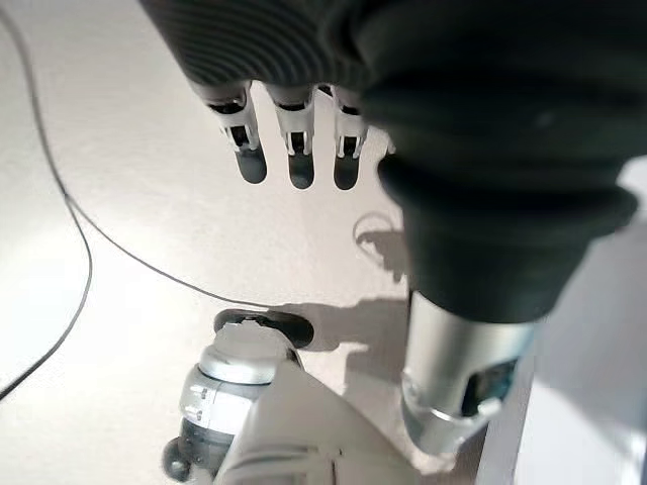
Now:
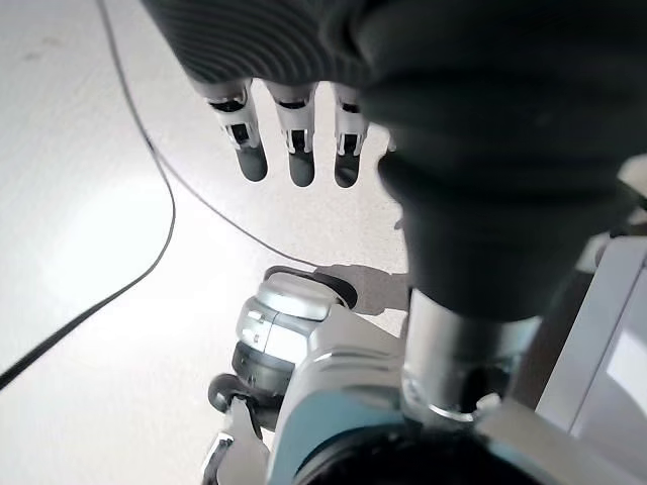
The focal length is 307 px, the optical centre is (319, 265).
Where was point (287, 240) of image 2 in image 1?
[236, 282]
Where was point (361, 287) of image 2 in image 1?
[317, 321]
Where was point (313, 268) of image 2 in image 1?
[265, 309]
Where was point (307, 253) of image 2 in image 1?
[258, 293]
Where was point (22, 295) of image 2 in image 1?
out of view
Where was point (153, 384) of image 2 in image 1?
[90, 467]
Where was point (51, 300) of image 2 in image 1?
out of view
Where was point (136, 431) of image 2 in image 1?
out of view
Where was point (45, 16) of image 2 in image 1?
out of view
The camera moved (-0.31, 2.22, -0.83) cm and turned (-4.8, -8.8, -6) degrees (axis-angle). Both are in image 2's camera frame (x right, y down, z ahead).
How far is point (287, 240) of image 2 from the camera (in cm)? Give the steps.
Same point in image 1: (236, 282)
Lens distortion: small
Corrected for the turn = (236, 282) rotated by (4.8, 8.8, 6) degrees = (285, 250)
Shift in y = 250 - 240 = 10 px
Pixels from centre = 250 - 265 = -15 px
Depth = (focal length * move down - pixels from centre * move ahead) / shift = (307 * 2.22 - (-15) * (-0.83)) / 10 = (681.54 - 12.45) / 10 = 669.09 / 10 = 66.9 cm
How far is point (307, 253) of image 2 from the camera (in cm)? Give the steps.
Same point in image 1: (258, 293)
Lens distortion: small
Corrected for the turn = (258, 293) rotated by (4.8, 8.8, 6) degrees = (305, 263)
Shift in y = 263 - 253 = 10 px
Pixels from centre = 263 - 265 = -2 px
Depth = (focal length * move down - pixels from centre * move ahead) / shift = (307 * 2.22 - (-2) * (-0.83)) / 10 = (681.54 - 1.66) / 10 = 679.88 / 10 = 68.0 cm
